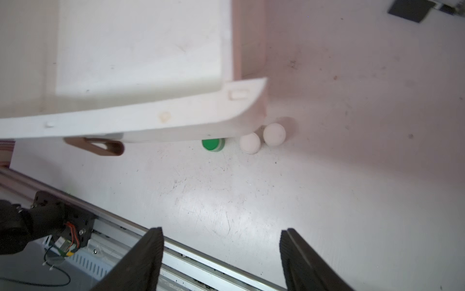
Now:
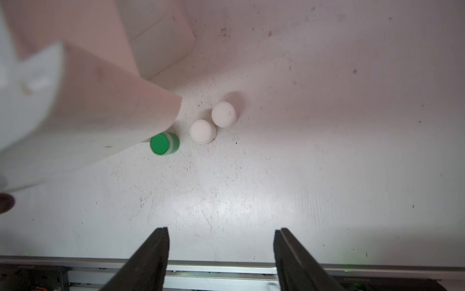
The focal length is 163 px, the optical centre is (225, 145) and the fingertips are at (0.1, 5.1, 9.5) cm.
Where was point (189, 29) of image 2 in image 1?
[264, 54]
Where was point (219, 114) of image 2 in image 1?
[271, 133]
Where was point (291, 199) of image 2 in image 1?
[312, 232]
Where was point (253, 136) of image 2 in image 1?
[293, 162]
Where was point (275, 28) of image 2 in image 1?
[342, 74]
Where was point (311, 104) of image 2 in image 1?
[357, 151]
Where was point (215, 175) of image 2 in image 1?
[248, 184]
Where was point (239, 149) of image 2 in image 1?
[276, 169]
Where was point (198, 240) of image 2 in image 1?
[214, 236]
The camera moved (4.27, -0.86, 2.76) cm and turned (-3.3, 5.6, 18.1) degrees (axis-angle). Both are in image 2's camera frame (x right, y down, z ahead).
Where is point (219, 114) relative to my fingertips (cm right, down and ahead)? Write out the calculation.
Match in image 1: (271, 133)
Lens distortion: small
Without the rotation = (271, 133) rotated by (3.3, -5.6, -18.1) degrees = (247, 113)
Disparity in x = 247 − 219 = 28 px
Pixels from centre = 247 − 225 = 22 px
Depth = (focal length × move right − pixels from centre × move ahead) / disparity = (163 × 4.27 − 22 × 2.76) / 28 = (696.01 − 60.72) / 28 = 635.29 / 28 = 22.7 cm
Right of the camera ≈ -0.9 cm
Down from the camera ≈ -4.0 cm
Offset = (right, down, depth) − fingertips = (-0.9, -4.0, 22.7) − (0.1, 5.1, 9.5) = (-1.0, -9.1, 13.2) cm
Between the fingers? no
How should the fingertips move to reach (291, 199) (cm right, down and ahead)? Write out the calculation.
Match in image 1: (312, 232)
Lens distortion: small
Without the rotation = (312, 232) rotated by (3.3, -5.6, -18.1) degrees = (310, 190)
Disparity in x = 310 − 291 = 19 px
Pixels from centre = 310 − 225 = 85 px
Depth = (focal length × move right − pixels from centre × move ahead) / disparity = (163 × 4.27 − 85 × 2.76) / 19 = (696.01 − 234.6) / 19 = 461.41 / 19 = 24.3 cm
Right of the camera ≈ 9.8 cm
Down from the camera ≈ 7.5 cm
Offset = (right, down, depth) − fingertips = (9.8, 7.5, 24.3) − (0.1, 5.1, 9.5) = (9.7, 2.4, 14.8) cm
Between the fingers? no
